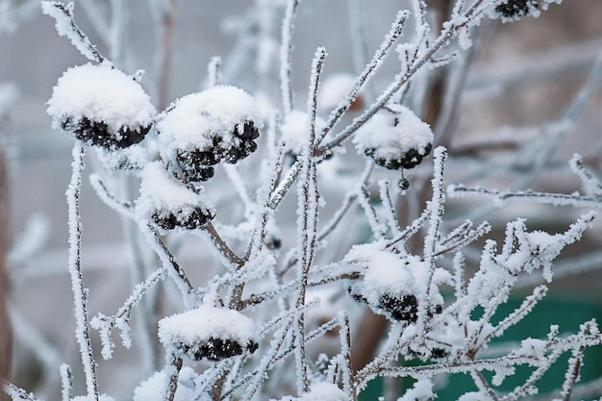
Operator: how big is the vertical stem @ (307, 220) lengthwise
[1] 4.1 inches
[2] 7.4 inches
[3] 13.3 inches
[4] 23.9 inches
Robot: 2
Operator: What's the camera's distance to the vertical stem @ (307, 220)?
[1] 15.8 inches
[2] 22.7 inches
[3] 32.7 inches
Robot: 2
Operator: Is the snow cap on berries @ (101, 106)'s width under 1.2 inches?
[1] No
[2] Yes
Robot: 1
Operator: Find the depth of the snow cap on berries @ (101, 106).
[1] 11.0 inches
[2] 21.1 inches
[3] 40.2 inches
Robot: 2
